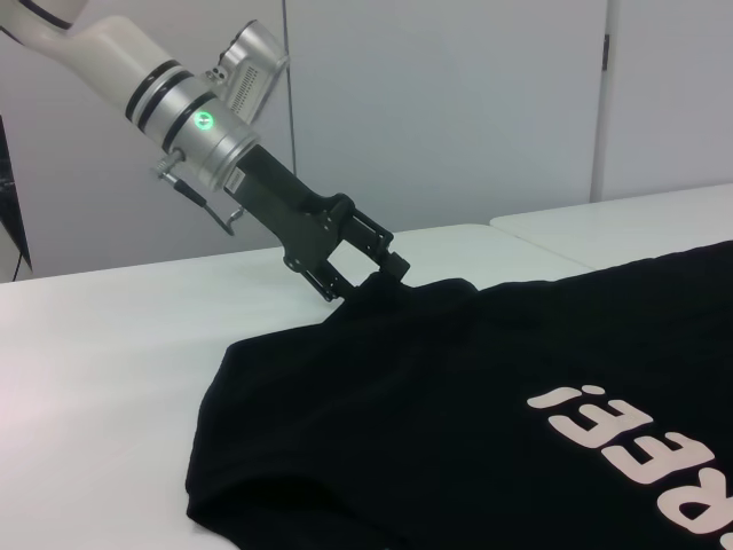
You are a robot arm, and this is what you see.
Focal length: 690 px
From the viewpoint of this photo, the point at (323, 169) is 835mm away.
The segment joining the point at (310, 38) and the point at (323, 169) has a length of 148mm.
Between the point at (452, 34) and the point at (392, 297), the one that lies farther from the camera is the point at (452, 34).
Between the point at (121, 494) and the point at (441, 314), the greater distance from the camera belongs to the point at (441, 314).
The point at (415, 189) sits 879mm from the camera.
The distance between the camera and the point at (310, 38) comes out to 778mm.
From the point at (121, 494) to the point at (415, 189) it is 595mm.
